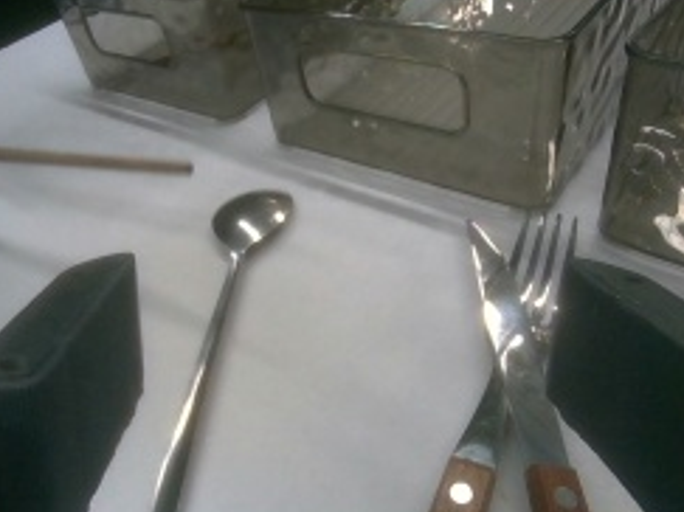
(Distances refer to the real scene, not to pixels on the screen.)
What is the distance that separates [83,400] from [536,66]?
19.1 cm

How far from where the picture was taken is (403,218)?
27.2cm

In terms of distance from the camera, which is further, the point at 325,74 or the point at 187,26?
the point at 187,26

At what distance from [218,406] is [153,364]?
0.116 feet

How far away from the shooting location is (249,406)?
21.0 cm

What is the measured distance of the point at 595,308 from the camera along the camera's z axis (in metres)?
0.092

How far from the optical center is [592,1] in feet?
1.319

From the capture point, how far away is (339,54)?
0.874ft

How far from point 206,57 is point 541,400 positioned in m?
0.244

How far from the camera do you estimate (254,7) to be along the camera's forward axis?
10.80 inches

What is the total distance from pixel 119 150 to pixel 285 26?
5.52 inches

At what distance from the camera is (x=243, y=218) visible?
0.939ft

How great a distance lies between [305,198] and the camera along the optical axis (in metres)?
0.293

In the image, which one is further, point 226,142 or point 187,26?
point 226,142

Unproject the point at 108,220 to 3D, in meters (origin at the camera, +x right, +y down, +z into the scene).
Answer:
(-0.119, -0.018, 0.302)

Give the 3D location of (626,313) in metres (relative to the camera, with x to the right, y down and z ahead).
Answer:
(0.038, 0.008, 0.085)

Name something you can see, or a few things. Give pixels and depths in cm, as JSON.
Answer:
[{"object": "knife", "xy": [516, 378], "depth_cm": 19.9}, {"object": "spoon", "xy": [206, 336], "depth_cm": 23.3}]

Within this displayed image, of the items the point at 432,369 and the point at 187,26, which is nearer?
the point at 432,369
